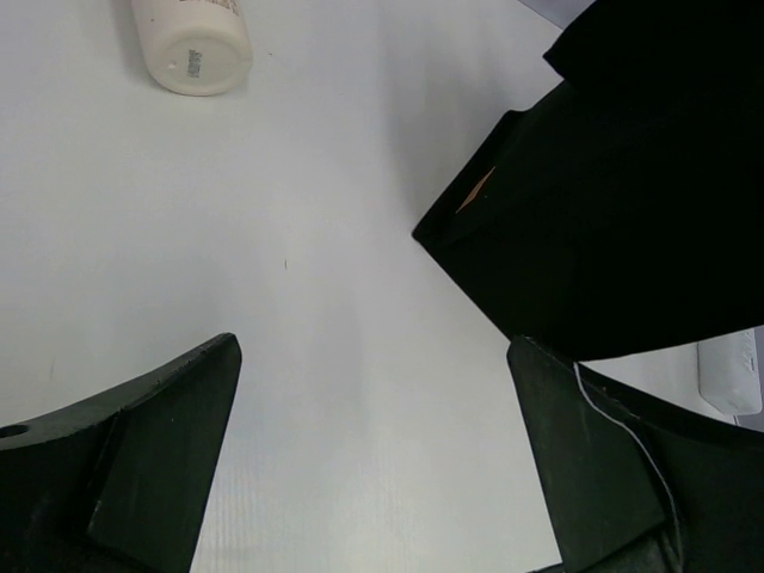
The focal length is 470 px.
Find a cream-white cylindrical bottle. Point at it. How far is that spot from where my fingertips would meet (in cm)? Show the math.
Where the fingertips would meet: at (377, 351), depth ~ 14.9 cm
Cream-white cylindrical bottle: at (192, 42), depth ~ 28.7 cm
Ahead = object depth - fingertip depth = 28.7 - 14.9 = 13.8 cm
Right of the fingertips ~ -11.7 cm
Down from the fingertips ~ -17.4 cm
Total distance = sqrt(ahead**2 + right**2 + down**2) = sqrt(13.8**2 + (-11.7)**2 + (-17.4)**2) = 25.1 cm
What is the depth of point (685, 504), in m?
0.069
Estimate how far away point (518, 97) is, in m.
0.583
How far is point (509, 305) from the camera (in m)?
0.423
